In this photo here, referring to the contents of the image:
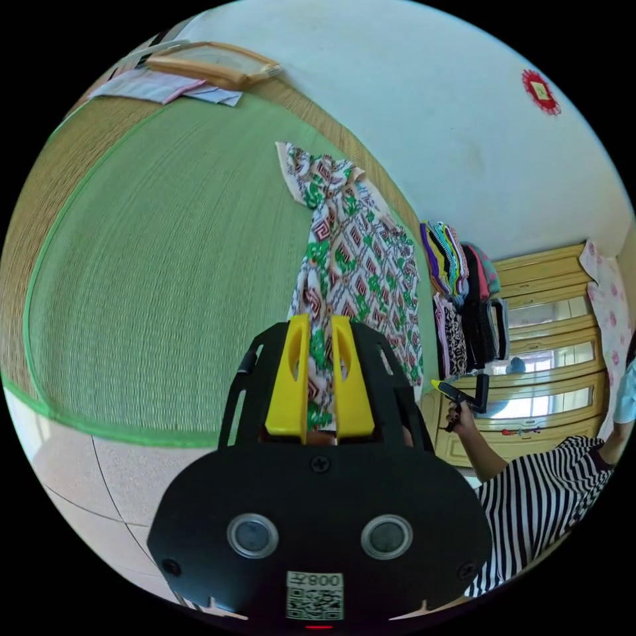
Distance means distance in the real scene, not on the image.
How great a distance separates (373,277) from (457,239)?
101.8 cm

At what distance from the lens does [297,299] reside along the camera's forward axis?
1.099 ft

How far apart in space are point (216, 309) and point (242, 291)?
51 millimetres

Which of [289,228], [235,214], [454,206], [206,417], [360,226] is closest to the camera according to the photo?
[206,417]

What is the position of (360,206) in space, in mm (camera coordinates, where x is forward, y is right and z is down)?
(556, 131, -407)

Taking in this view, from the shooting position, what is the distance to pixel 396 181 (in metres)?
0.908

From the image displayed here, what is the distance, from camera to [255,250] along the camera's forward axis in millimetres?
292

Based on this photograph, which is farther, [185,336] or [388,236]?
[388,236]

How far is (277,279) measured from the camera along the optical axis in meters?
0.315

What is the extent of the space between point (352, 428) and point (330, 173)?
63.8 cm

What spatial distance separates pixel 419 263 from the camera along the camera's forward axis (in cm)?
96.1

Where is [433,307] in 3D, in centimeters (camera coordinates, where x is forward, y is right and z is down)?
(104.9, 70.4, -11.0)

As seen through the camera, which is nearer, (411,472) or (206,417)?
(411,472)

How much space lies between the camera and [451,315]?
1.011 meters

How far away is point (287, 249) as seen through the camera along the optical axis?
33.8 cm

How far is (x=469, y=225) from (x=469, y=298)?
623 mm

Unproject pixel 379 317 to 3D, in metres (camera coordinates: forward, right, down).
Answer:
(0.544, 0.172, -0.023)

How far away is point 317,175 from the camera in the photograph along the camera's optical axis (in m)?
0.420

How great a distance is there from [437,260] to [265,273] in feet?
3.945

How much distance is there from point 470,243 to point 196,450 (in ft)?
6.936

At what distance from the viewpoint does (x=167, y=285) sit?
7.65 inches

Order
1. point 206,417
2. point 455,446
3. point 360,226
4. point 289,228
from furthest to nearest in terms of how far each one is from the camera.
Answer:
1. point 455,446
2. point 360,226
3. point 289,228
4. point 206,417

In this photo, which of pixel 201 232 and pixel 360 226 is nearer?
pixel 201 232
